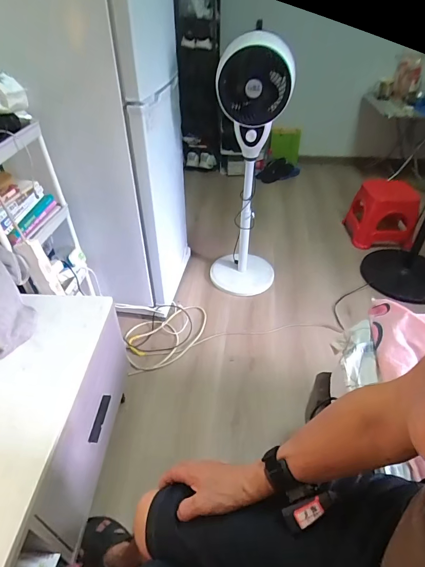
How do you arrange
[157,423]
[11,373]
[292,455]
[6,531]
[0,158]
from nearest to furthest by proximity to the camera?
[292,455] → [6,531] → [11,373] → [0,158] → [157,423]

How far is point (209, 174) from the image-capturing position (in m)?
2.685

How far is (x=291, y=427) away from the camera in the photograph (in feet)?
3.634

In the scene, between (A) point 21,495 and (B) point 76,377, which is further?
(B) point 76,377

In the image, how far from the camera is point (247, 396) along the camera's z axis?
119.5cm

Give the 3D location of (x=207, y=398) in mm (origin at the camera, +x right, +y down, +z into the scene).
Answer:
(-19, 402, 1195)

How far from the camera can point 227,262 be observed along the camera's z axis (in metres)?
1.737

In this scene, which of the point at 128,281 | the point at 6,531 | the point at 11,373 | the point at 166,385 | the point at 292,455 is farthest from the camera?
the point at 128,281

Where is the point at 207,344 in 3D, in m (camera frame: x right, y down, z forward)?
(-0.020, 0.245, 1.374)

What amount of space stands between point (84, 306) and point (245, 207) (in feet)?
2.658

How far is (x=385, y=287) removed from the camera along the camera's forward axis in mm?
1614

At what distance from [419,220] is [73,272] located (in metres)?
1.409

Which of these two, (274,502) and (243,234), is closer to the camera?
(274,502)

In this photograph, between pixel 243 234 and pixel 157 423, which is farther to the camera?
pixel 243 234

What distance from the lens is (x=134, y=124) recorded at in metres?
0.966

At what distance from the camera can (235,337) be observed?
1.366 m

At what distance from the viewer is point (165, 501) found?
0.515 m

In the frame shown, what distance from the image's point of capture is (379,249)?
179.4 centimetres

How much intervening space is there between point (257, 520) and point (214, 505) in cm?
6.1

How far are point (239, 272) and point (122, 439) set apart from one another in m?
0.916

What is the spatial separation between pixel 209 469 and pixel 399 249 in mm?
1598

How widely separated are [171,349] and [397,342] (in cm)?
86.7

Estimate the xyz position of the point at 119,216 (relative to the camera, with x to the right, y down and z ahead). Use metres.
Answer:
(-0.351, -0.254, 1.295)
